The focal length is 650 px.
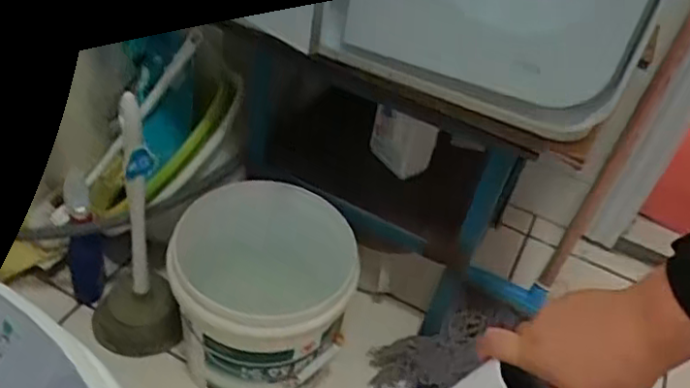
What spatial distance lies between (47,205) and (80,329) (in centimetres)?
24.3

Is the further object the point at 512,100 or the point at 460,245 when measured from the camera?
the point at 460,245

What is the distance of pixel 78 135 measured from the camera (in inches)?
46.77

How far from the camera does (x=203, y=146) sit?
1214mm

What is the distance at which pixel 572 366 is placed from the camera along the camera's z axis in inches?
16.61

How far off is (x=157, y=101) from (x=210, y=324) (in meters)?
0.62

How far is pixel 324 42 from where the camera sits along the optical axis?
872 mm

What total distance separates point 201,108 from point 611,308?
1109 millimetres

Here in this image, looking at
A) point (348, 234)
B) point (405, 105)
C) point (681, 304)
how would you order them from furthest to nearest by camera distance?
point (348, 234), point (405, 105), point (681, 304)

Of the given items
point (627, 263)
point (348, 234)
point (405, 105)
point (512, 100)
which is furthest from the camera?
point (627, 263)

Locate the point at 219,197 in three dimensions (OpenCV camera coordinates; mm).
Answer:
(-222, 6, 1151)

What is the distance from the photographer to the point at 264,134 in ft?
3.99

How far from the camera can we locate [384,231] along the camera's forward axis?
3.432 ft

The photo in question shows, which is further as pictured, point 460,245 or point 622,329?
point 460,245

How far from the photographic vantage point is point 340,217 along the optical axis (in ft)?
3.46

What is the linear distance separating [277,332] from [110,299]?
1.340ft

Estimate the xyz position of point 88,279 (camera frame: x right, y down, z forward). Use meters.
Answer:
(-0.460, 0.154, 1.167)

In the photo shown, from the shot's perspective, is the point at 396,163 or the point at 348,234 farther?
the point at 396,163

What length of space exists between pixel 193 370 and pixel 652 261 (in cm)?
104.4

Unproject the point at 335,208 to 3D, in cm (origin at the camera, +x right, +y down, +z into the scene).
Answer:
(-1.5, 2.3, 104.8)

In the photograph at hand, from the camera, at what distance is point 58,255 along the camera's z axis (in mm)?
1161

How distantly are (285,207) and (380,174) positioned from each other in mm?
200

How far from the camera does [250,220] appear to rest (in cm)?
116.7
